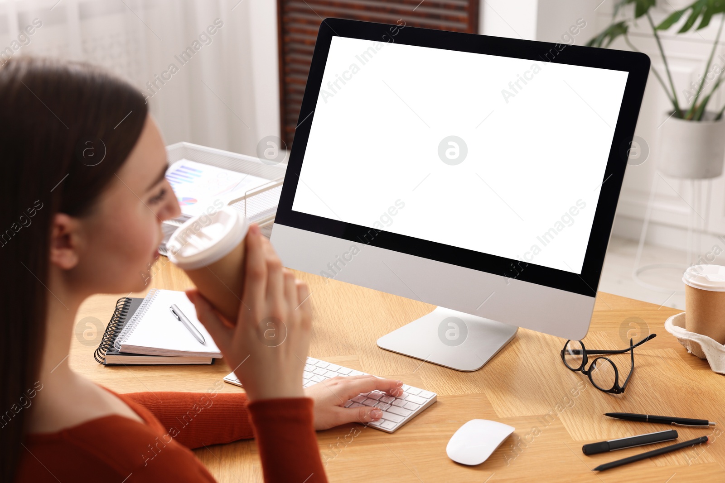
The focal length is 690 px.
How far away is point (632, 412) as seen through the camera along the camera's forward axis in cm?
95

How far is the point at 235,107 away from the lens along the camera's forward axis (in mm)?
3402

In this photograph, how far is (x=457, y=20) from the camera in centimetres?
290

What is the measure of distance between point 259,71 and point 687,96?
1996 mm

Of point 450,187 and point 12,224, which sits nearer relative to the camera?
point 12,224

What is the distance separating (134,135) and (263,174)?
1.00 m

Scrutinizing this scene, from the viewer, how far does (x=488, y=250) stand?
3.40ft

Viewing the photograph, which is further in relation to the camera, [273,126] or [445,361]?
[273,126]

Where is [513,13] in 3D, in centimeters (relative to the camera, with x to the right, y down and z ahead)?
(60, -91, 274)

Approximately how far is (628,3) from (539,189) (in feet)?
6.59

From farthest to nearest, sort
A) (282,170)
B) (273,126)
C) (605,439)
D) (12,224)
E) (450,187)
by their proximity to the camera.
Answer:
(273,126)
(282,170)
(450,187)
(605,439)
(12,224)

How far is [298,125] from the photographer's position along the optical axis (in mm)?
1210

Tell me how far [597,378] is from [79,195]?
793mm

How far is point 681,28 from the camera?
2621 mm

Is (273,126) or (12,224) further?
(273,126)

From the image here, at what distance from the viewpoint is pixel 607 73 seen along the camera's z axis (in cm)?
96

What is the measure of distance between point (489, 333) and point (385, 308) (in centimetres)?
21

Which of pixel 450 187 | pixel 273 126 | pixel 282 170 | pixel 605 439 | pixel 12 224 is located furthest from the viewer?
pixel 273 126

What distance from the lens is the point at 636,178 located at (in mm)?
3229

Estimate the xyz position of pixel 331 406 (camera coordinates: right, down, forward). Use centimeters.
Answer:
(-4, 22, 93)

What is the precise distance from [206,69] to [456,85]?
7.73 feet

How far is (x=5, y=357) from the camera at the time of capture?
0.59 m

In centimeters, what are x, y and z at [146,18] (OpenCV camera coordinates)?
(-90, -93, 288)
